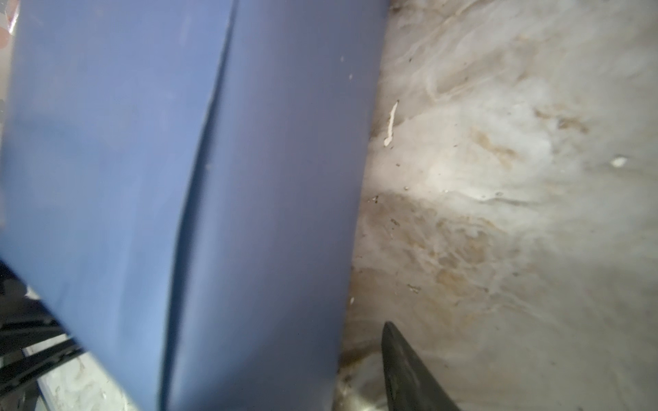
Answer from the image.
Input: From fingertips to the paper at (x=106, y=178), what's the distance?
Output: The straight-line distance between the gripper tips and the paper at (x=106, y=178) is 85 millimeters.
